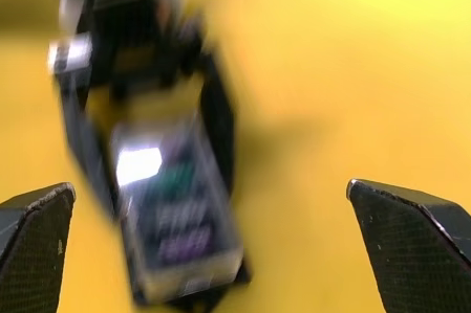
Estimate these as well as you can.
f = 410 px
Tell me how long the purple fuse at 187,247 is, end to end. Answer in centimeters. 2.0
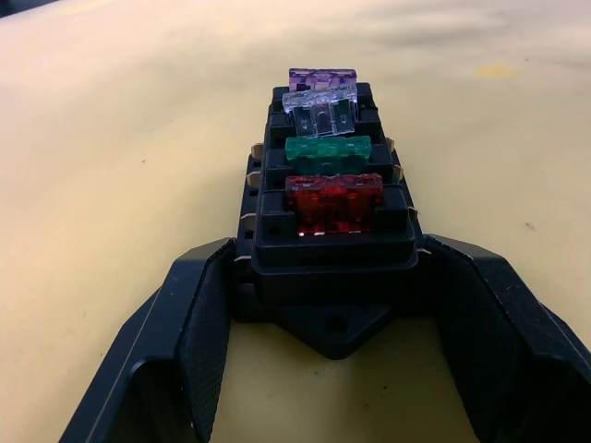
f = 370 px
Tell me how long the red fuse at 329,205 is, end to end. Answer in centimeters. 2.1
